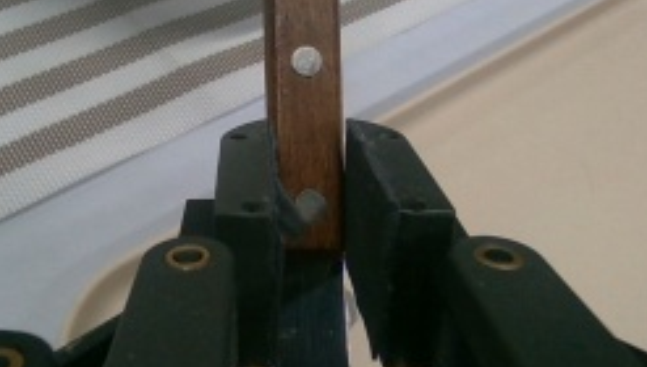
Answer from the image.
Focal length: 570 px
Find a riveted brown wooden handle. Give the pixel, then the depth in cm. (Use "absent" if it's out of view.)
<299, 6>, 10.3 cm
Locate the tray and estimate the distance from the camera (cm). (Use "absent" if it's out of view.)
<640, 135>, 28.4 cm
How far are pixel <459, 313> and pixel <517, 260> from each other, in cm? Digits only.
1.1
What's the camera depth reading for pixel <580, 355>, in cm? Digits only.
6.1
